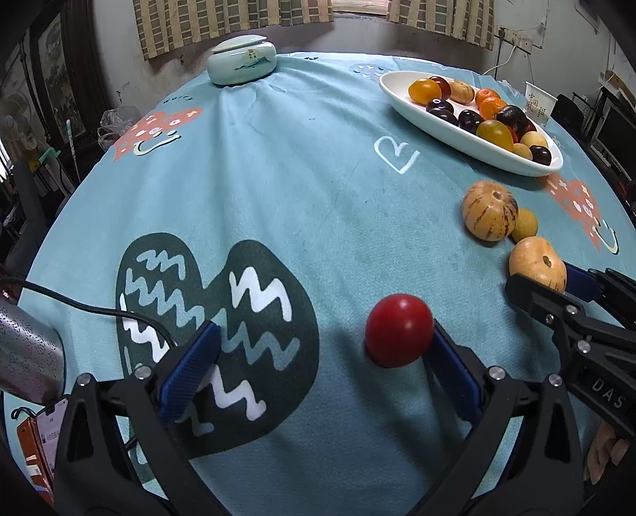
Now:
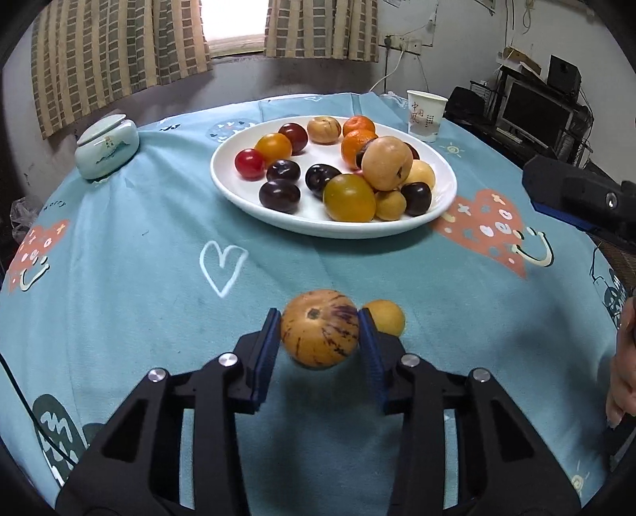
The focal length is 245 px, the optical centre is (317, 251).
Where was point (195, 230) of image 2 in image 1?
[367, 127]
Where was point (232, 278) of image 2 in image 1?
[408, 164]
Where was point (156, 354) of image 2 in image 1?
[338, 200]
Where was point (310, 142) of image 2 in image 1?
[450, 97]
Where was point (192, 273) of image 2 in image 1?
[369, 153]
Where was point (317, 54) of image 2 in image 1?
[438, 29]
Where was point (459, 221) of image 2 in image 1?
[560, 191]
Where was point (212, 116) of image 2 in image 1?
[348, 58]
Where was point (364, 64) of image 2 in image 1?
[477, 49]
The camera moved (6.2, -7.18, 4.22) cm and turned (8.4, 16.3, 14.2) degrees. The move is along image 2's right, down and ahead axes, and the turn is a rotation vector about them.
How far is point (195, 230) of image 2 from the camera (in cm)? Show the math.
Match in image 1: (367, 127)
Lens distortion: too large to triangulate
Estimated depth ≈ 19.2 cm
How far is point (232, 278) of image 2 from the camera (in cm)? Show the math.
Match in image 1: (408, 164)
Lens distortion: too large to triangulate
Estimated depth ≈ 16.1 cm
